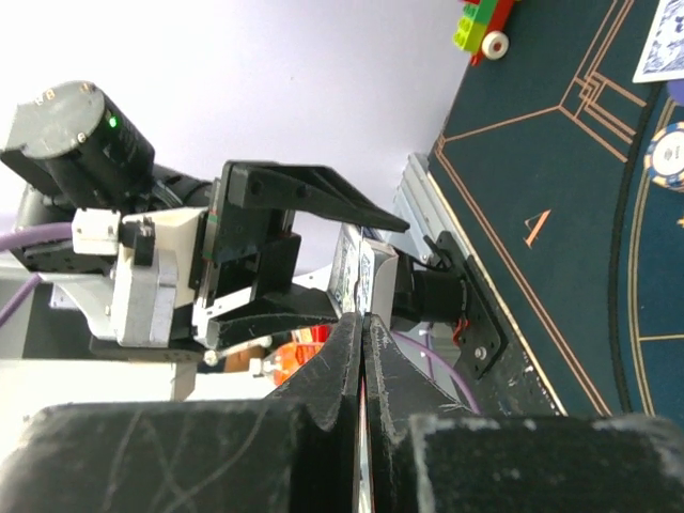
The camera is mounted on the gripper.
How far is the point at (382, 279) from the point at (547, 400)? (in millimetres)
~262 mm
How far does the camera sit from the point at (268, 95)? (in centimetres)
That's 67.1 cm.
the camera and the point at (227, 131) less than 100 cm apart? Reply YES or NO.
YES
